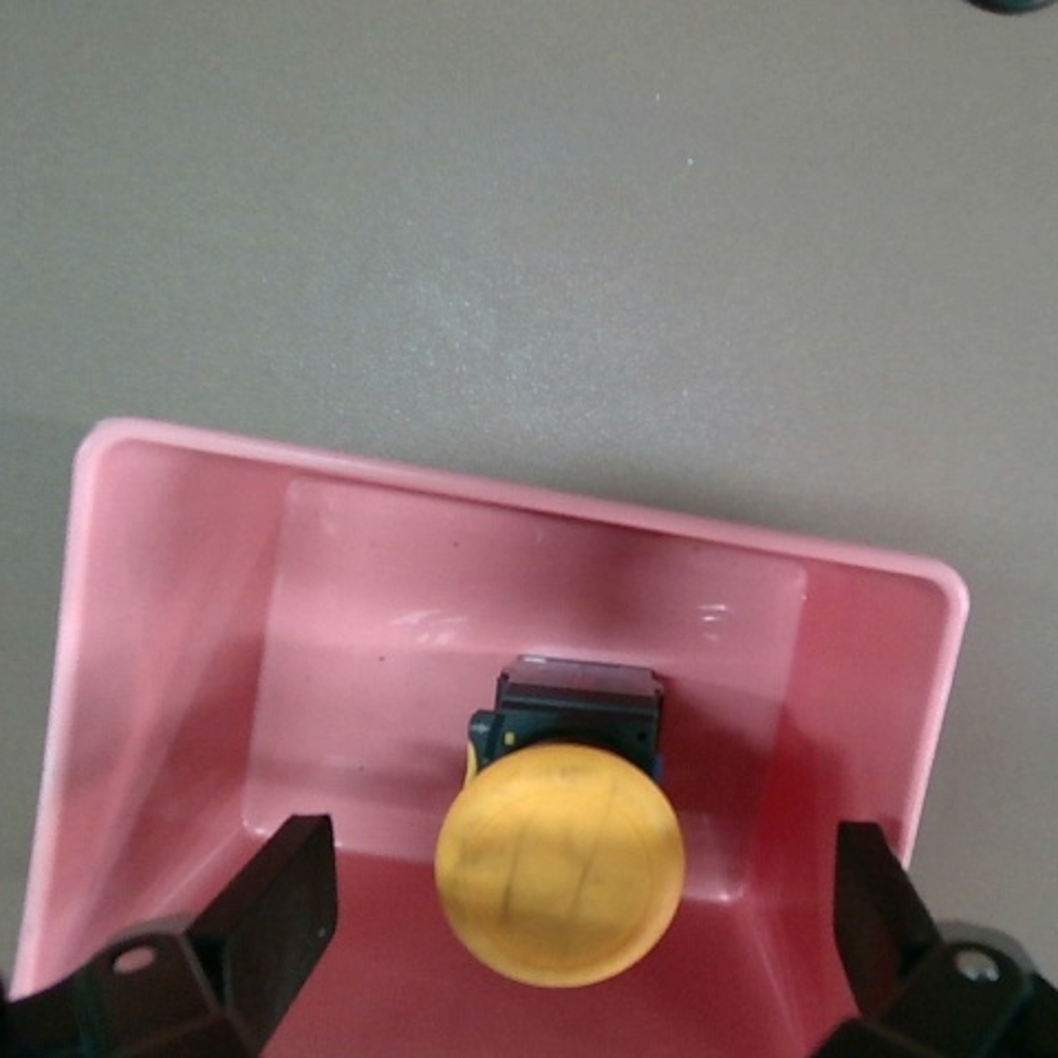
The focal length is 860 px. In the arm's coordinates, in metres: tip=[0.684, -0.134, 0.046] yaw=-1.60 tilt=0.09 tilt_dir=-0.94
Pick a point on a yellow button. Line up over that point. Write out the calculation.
Yellow button: pixel (558, 860)
Going straight down, the gripper lands at: (593, 843)
Gap right in the picture ≈ -0.005 m
Gap up in the picture ≈ 0.012 m
Picture right, in the arm's axes = (cos(yaw), sin(yaw)) = (cos(-1.60), sin(-1.60)) = (-0.029, -1.000)
Picture up, in the arm's axes = (-sin(yaw), cos(yaw)) = (1.000, -0.029)
Move = gap right * picture right + gap up * picture up = -0.005 * (-0.029, -1.000) + 0.012 * (1.000, -0.029) = (0.012, 0.005) m
Target = tip + move = (0.684, -0.134) + (0.012, 0.005) = (0.696, -0.129) m
Distance to move = sqrt(0.012^2 + 0.005^2) = 0.013 m
Already lined up (within 0.02 m)? 0.013 < 0.02, so yes
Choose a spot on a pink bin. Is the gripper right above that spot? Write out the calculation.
Pink bin: pixel (159, 571)
Going straight down, the gripper lands at: (593, 843)
Gap right in the picture ≈ -0.077 m
Gap up in the picture ≈ 0.054 m
Picture right, in the arm's axes = (cos(yaw), sin(yaw)) = (cos(-1.60), sin(-1.60)) = (-0.029, -1.000)
Picture up, in the arm's axes = (-sin(yaw), cos(yaw)) = (1.000, -0.029)
Move = gap right * picture right + gap up * picture up = -0.077 * (-0.029, -1.000) + 0.054 * (1.000, -0.029) = (0.056, 0.075) m
Target = tip + move = (0.684, -0.134) + (0.056, 0.075) = (0.740, -0.059) m
Distance to move = sqrt(0.056^2 + 0.075^2) = 0.094 m
Lined up (within 0.02 m)? 0.094 >= 0.02, so no
